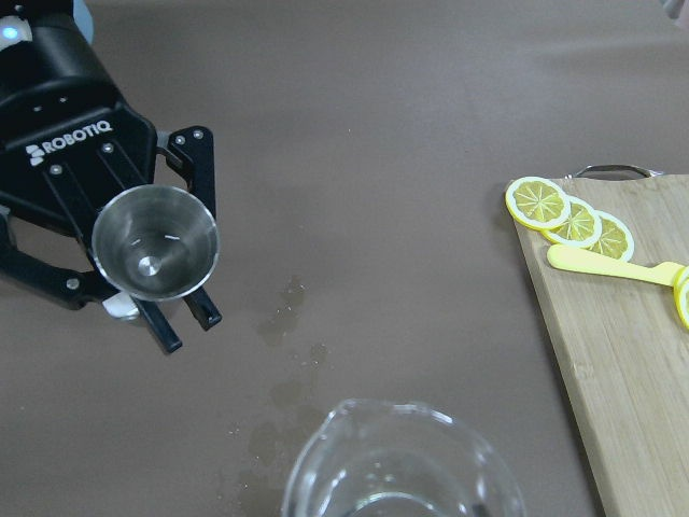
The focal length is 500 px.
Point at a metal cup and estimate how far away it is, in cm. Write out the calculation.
Position in the image: (154, 239)
Opposite edges: (155, 185), (155, 301)
Apparent size = 301 − 185 = 116 px
Actual size ≈ 4.8 cm
Distance from the camera = focal length × actual size ÷ apparent size = 500 × 4.8 ÷ 116 = 20.7 cm
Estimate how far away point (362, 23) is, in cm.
57.7
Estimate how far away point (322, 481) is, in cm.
34.8
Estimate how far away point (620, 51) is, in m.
0.612
